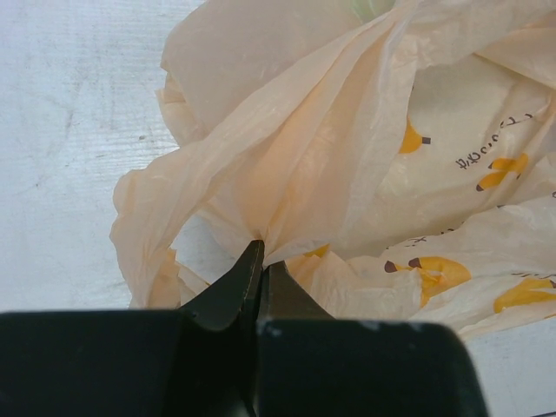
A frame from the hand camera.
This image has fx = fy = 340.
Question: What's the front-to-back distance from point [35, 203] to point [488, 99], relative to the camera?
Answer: around 51 mm

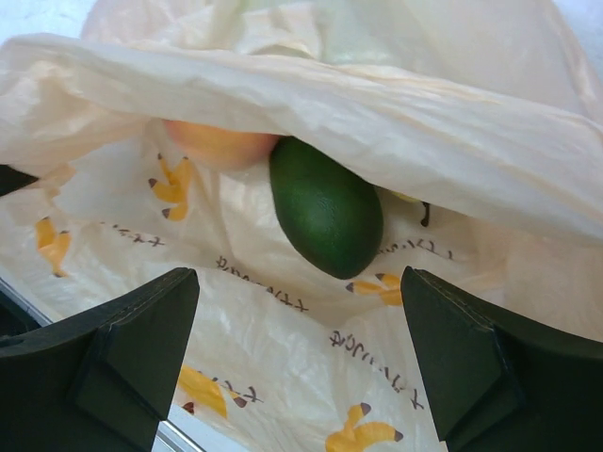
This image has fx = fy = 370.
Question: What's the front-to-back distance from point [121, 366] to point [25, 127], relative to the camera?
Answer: around 82 mm

